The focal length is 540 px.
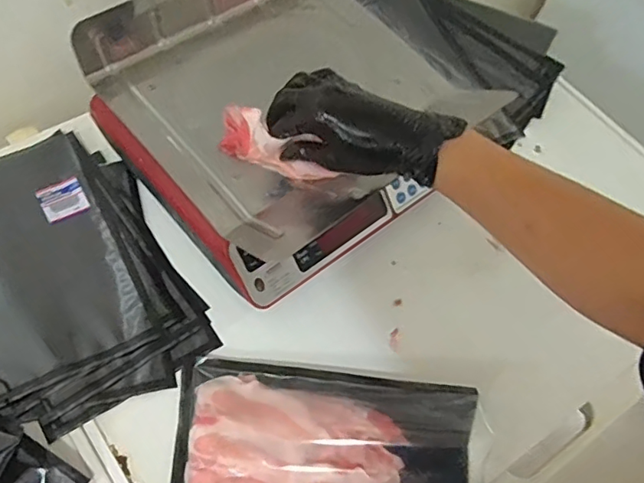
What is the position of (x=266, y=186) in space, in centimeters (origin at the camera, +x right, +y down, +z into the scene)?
(-6.0, -5.5, 56.8)

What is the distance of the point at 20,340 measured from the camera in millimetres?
534

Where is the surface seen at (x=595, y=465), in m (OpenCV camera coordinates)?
(0.278, 0.234, 0.571)

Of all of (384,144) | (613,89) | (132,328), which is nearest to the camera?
(384,144)

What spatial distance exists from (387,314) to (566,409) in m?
0.211

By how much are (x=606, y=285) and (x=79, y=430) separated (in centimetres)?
48.5

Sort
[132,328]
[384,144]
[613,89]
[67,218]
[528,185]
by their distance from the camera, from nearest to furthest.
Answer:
[528,185] → [384,144] → [132,328] → [67,218] → [613,89]

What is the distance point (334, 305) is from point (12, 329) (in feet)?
1.179

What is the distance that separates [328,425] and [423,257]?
0.236 metres

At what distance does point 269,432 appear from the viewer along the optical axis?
20.39 inches

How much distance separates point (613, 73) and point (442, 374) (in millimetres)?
862

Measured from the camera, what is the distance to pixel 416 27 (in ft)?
2.995

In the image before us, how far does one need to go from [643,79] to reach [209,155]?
95.5 centimetres

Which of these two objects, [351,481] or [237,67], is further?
[237,67]

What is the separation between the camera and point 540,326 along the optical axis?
24.37 inches

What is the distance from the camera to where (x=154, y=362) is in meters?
0.546

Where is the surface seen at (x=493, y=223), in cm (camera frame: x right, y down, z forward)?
(14.3, -1.2, 48.9)

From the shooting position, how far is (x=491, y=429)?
599mm

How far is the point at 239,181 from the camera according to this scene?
0.563m

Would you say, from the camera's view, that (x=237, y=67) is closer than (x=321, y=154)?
No

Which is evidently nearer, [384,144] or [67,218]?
[384,144]

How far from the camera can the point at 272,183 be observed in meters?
0.569

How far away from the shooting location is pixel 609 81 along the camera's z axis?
121.2 centimetres
